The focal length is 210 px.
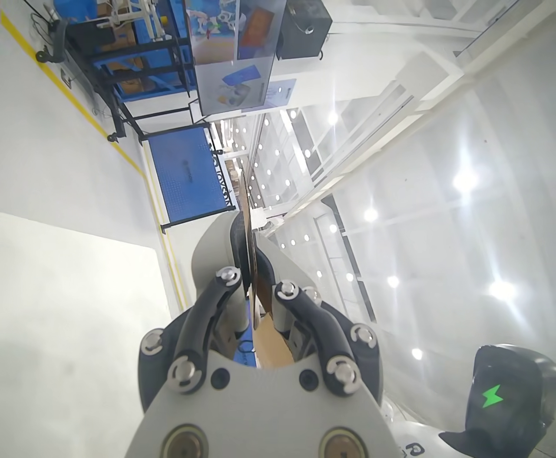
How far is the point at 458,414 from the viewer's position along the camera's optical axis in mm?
3501

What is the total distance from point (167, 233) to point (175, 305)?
1.105 meters

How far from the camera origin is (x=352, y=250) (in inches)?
215.21

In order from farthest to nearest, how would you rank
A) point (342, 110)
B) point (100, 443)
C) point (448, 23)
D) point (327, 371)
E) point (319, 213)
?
point (319, 213) > point (342, 110) > point (448, 23) > point (100, 443) > point (327, 371)

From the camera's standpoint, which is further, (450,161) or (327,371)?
(450,161)

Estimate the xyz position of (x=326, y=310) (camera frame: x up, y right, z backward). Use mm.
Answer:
(-31, 24, -82)

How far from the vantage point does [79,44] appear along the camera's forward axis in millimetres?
1368

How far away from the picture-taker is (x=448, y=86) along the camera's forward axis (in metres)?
3.188

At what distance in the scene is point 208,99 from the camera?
91.95 inches

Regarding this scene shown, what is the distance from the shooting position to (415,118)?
3.755m

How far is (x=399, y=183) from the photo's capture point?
4.204 meters

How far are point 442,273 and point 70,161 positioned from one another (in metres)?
5.279

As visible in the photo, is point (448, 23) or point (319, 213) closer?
point (448, 23)

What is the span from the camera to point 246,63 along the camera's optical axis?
1981 mm

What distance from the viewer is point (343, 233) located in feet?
18.628

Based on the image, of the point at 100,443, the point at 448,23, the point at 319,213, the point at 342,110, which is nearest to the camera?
the point at 100,443

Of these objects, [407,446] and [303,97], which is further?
[303,97]

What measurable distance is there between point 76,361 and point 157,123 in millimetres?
3775

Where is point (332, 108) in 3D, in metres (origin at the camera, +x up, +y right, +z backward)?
(2.754, 1.488, -4.505)

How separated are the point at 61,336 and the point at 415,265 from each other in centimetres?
505.6

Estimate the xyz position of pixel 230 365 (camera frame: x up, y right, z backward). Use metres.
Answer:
(-0.040, -0.011, -0.062)

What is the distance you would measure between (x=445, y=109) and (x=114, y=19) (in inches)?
189.00

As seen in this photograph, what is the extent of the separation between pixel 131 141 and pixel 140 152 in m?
0.362
